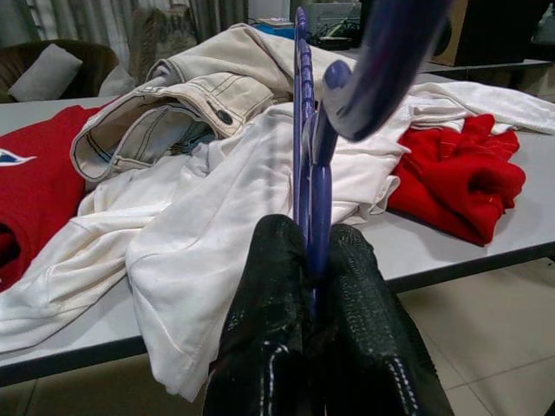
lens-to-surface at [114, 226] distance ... 246 millimeters.
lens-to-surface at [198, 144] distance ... 343 millimeters.
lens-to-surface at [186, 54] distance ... 363 millimeters.
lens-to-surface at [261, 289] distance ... 63 millimeters.
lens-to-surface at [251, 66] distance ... 396 millimeters.
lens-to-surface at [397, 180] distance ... 313 millimeters.
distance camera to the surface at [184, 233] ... 240 millimeters.
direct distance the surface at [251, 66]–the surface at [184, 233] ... 238 millimeters.
